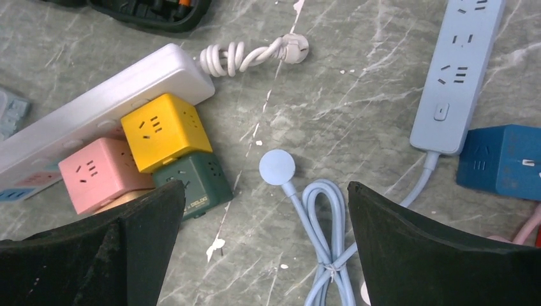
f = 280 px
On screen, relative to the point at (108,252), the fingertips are higher.
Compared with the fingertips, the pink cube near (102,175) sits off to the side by 16.6 centimetres left.
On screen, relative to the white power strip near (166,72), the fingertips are lower.
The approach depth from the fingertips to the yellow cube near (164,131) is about 10.3 centimetres.
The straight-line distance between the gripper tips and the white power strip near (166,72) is 16.3 centimetres.
